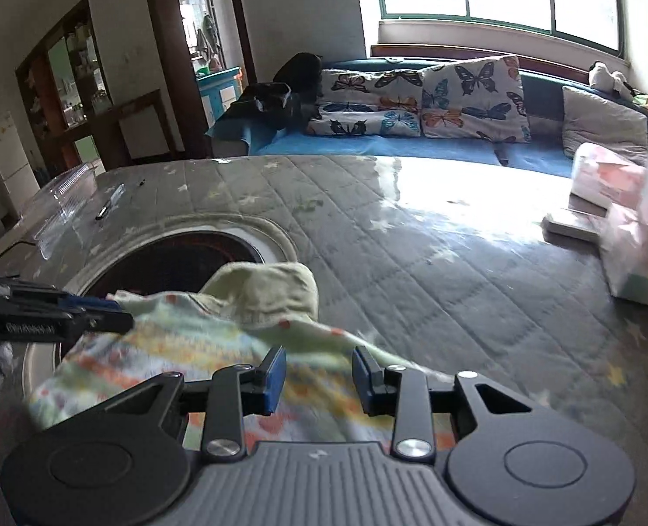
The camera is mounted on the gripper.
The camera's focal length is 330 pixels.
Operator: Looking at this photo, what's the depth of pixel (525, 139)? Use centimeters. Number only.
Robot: 137.1
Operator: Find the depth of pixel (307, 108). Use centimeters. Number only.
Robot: 172.5
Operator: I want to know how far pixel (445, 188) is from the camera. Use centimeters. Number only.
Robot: 37.5
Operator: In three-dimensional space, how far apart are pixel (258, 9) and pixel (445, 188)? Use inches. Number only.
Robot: 83.0
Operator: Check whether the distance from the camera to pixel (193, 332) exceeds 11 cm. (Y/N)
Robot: Y
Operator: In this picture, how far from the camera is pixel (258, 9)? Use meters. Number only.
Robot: 1.632
